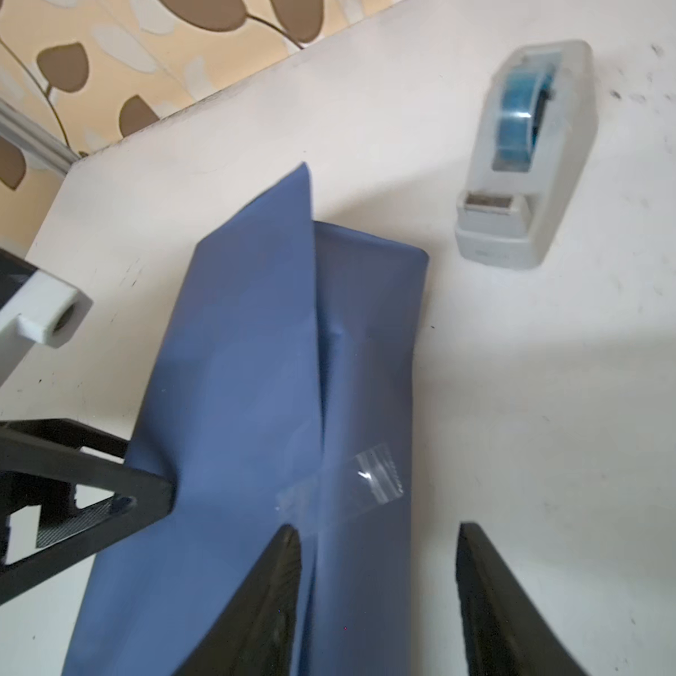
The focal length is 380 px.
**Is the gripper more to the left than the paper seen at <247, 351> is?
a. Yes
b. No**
b

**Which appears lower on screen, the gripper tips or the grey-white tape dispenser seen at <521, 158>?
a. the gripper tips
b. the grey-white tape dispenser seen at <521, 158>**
a

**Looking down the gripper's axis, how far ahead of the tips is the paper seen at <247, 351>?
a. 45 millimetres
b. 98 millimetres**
b

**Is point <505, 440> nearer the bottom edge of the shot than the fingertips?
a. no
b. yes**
a

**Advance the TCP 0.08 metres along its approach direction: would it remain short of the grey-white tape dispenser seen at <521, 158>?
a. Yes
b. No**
a

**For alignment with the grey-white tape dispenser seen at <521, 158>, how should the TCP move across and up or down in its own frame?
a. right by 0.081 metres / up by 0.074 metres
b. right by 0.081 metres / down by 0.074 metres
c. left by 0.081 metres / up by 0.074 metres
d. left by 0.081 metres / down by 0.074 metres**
a

